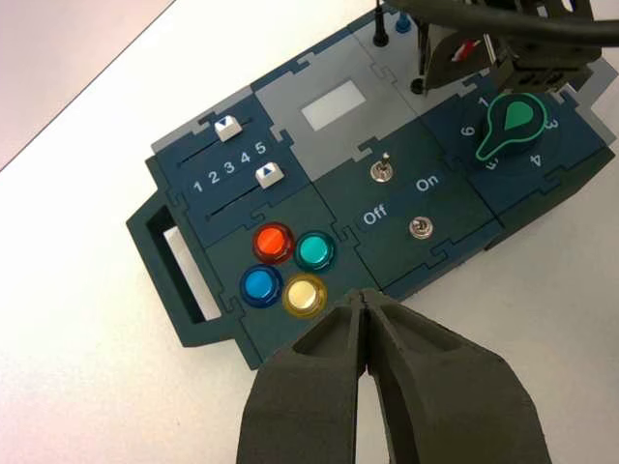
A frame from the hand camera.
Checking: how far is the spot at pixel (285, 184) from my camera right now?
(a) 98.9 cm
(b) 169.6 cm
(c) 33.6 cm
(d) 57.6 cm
(c)

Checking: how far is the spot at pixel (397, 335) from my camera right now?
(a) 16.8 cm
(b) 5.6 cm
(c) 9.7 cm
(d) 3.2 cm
(c)

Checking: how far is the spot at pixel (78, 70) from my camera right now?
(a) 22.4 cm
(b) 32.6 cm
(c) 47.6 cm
(c)

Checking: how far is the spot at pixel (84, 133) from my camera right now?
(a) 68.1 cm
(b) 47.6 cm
(b)

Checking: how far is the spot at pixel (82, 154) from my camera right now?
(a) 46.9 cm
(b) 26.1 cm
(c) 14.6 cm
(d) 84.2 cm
(a)

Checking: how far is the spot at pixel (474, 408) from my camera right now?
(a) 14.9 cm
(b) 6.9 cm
(b)

